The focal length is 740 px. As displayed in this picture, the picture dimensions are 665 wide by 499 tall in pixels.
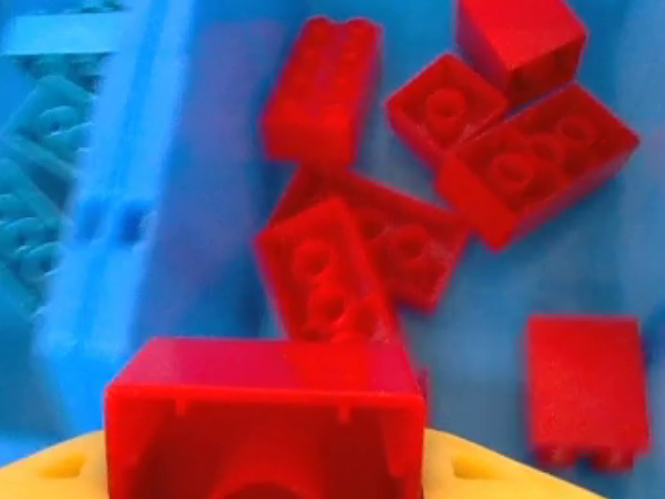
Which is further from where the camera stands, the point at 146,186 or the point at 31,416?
the point at 31,416

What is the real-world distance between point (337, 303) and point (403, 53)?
122 millimetres

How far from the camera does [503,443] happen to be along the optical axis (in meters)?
0.25

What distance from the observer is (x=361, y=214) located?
10.10 inches

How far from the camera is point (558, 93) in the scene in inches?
10.16

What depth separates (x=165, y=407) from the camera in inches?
2.77

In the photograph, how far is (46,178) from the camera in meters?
0.28

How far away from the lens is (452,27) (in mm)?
301

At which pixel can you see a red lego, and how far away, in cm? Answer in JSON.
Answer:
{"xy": [267, 494], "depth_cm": 7.2}

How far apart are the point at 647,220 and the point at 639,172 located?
2.0 cm

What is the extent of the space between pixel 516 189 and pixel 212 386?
187 mm

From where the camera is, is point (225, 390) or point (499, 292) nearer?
point (225, 390)

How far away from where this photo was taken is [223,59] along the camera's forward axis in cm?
21.7

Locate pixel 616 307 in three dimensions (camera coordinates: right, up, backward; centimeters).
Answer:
(9.6, -1.9, -25.9)

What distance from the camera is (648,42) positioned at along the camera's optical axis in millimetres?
248

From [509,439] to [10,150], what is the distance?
216mm

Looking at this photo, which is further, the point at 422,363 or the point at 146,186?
the point at 422,363

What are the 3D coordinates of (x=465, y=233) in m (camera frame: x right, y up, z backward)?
(0.044, 0.006, -0.251)
